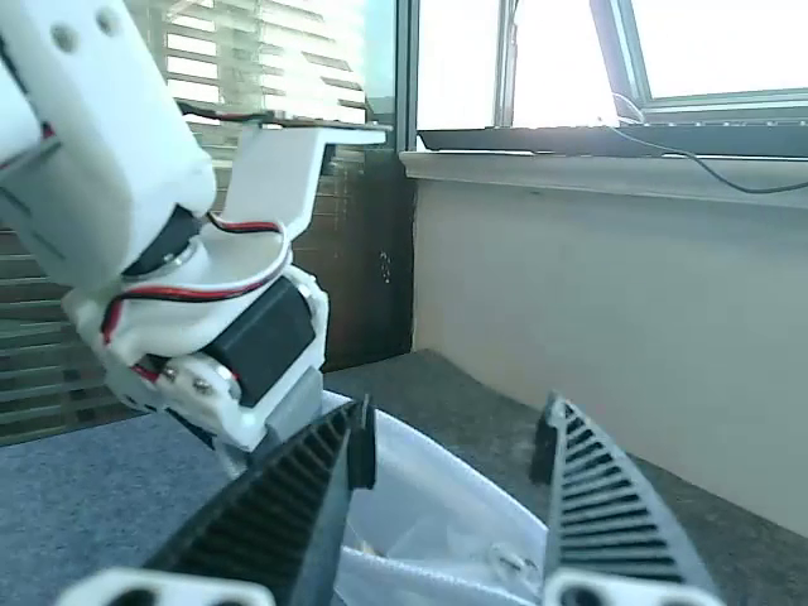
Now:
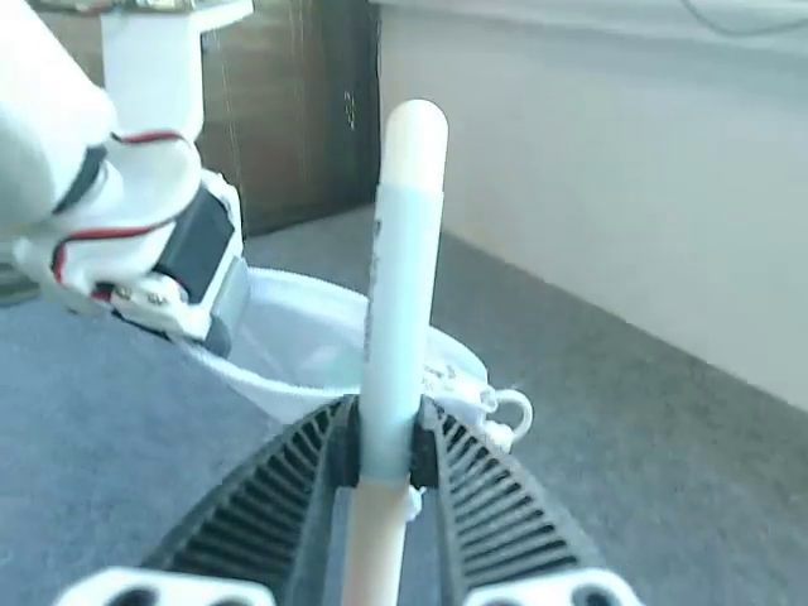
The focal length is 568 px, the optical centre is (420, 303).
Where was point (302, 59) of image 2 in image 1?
[345, 224]
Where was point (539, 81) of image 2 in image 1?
[566, 240]
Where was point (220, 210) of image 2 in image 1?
moved
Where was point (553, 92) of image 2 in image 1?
[580, 250]
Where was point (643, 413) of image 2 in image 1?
hidden
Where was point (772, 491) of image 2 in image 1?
out of view
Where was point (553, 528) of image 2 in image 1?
on the gripper
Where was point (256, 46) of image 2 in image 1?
hidden
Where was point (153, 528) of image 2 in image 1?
out of view
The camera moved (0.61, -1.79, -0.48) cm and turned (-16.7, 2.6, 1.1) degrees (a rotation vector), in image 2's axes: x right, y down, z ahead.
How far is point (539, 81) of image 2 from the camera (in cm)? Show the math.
Match in image 1: (566, 240)
Lens distortion: small
With the camera's turn undone = (566, 240) rotated by (16.7, -2.6, -1.1) degrees = (546, 60)
Parallax in y = 60 - 81 = -21 px
Pixels from centre = 60 - 303 = -243 px
Depth = (focal length × move down - pixels from centre × move ahead) / parallax = (568 × (-1.79) - (-243) × (-0.48)) / (-21) = (-1016.72 - 116.64) / (-21) = -1133.36 / (-21) = 54.0 cm
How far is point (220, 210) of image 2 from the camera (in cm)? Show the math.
Match in image 1: it moved, so can't triangulate
Depth by eye ≈ 18.8 cm
